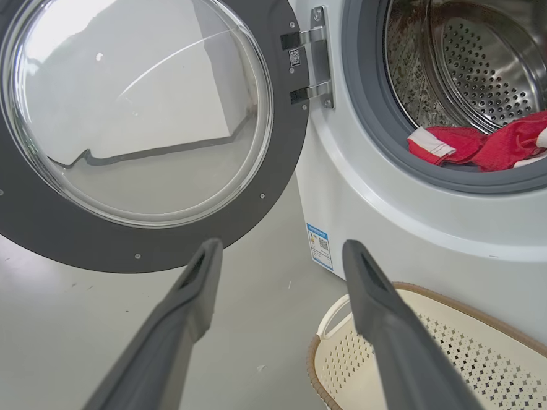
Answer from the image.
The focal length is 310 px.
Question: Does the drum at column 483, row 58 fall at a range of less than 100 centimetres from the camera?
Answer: yes

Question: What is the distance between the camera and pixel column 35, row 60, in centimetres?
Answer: roughly 31.4 centimetres

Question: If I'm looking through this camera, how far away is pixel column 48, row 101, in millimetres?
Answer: roughly 331 millimetres

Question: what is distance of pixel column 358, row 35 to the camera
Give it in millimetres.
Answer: roughly 418 millimetres

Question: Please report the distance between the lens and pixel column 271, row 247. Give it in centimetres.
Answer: roughly 89.3 centimetres

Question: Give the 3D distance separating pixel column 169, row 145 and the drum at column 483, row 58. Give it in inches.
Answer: roughly 25.6 inches

